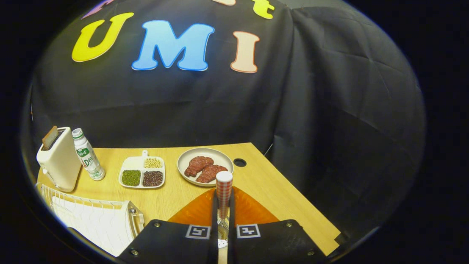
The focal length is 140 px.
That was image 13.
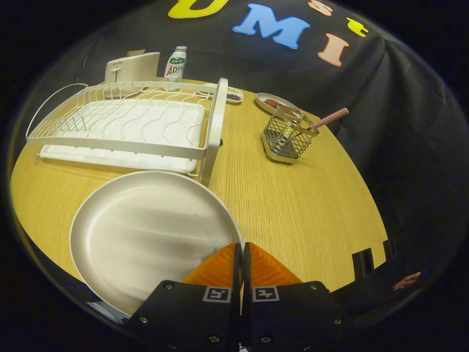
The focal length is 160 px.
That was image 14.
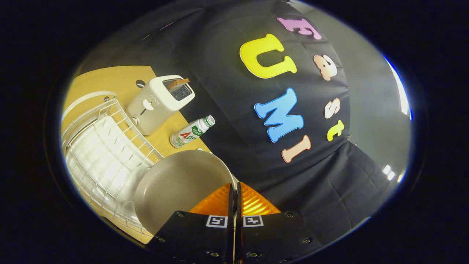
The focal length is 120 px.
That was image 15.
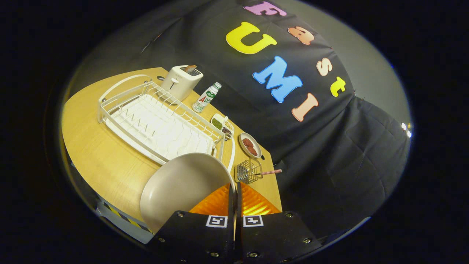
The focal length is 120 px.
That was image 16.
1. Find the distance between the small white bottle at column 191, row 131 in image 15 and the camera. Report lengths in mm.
367 millimeters
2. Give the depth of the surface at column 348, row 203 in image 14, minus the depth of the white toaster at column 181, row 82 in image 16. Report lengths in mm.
-94 millimeters
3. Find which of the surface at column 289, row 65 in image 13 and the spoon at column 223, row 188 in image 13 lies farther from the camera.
the surface at column 289, row 65 in image 13
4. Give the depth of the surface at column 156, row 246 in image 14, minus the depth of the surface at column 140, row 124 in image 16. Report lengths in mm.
-151 millimeters
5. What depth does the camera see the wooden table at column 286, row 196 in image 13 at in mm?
399 millimeters
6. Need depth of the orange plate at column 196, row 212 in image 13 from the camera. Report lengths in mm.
88 millimeters
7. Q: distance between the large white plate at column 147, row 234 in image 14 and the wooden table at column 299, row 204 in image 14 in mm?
231 millimeters
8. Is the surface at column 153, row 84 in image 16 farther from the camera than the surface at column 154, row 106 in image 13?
nope
